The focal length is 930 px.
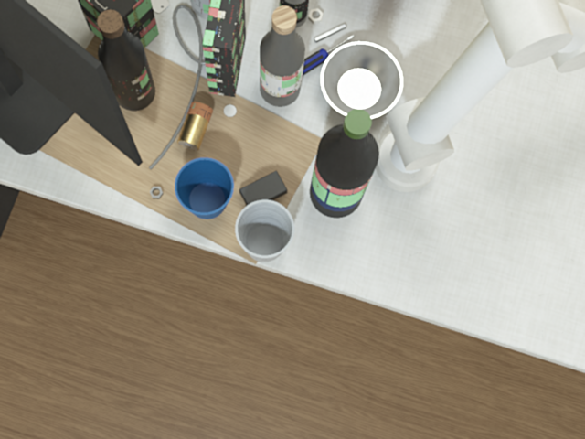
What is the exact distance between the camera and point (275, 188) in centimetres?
129.6

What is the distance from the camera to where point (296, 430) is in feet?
6.662

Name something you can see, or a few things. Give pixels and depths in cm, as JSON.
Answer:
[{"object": "cup", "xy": [264, 230], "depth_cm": 129.7}, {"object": "block", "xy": [264, 188], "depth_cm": 129.6}, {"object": "bowl", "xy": [362, 79], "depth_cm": 135.7}]

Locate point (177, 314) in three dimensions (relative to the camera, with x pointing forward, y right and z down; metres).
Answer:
(2.080, -0.257, 0.212)

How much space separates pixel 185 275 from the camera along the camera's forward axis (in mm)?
2100

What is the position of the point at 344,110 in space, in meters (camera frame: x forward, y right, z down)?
(1.331, 0.074, -0.156)

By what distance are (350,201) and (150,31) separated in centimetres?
38.6

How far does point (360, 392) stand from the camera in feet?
6.739

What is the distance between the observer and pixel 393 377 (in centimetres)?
206.5

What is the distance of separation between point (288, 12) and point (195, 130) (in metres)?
0.247

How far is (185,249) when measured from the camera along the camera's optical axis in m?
2.115

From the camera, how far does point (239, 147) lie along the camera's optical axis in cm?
132.8

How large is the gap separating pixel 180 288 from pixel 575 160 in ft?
3.372

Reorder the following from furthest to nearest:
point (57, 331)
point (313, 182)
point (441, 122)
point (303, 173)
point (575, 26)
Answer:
point (57, 331) > point (303, 173) > point (313, 182) > point (441, 122) > point (575, 26)

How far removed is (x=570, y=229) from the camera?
1320mm

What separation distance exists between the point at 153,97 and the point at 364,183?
1.183 ft

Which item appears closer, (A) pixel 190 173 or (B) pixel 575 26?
(B) pixel 575 26

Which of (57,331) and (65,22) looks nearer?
(65,22)
